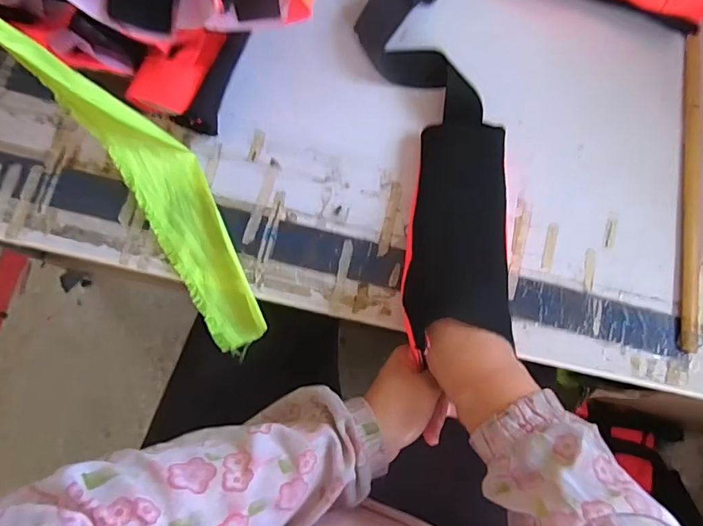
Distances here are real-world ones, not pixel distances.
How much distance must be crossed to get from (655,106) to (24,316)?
4.254 feet

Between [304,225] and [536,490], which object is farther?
[304,225]

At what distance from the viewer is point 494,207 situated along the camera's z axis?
1.426 ft

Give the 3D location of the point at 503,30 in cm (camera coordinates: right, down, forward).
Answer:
(15.6, -23.6, 48.8)

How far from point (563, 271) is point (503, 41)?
240 millimetres

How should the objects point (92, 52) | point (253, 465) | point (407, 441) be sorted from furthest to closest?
point (92, 52), point (407, 441), point (253, 465)

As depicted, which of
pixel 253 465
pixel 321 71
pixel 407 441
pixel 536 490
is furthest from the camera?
pixel 321 71

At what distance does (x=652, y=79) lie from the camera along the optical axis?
47.4 cm

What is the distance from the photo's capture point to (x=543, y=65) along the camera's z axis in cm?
48.2

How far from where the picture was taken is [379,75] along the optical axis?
48.2 cm

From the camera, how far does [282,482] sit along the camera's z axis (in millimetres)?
340

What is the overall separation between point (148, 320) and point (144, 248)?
0.79 metres

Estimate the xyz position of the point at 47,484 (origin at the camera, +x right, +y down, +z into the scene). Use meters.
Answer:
(-0.171, 0.126, 0.303)

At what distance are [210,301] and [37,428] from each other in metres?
0.96

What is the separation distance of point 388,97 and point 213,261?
0.737 feet

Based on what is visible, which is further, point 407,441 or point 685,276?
point 685,276

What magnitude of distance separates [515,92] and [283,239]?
26.9 centimetres

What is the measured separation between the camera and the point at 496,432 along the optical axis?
321 millimetres

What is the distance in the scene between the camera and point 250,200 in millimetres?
465

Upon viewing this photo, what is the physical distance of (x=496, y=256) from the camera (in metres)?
0.43

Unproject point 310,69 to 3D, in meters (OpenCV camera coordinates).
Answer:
(-0.036, -0.186, 0.482)

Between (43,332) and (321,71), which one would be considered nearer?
(321,71)

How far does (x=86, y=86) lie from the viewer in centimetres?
38.0
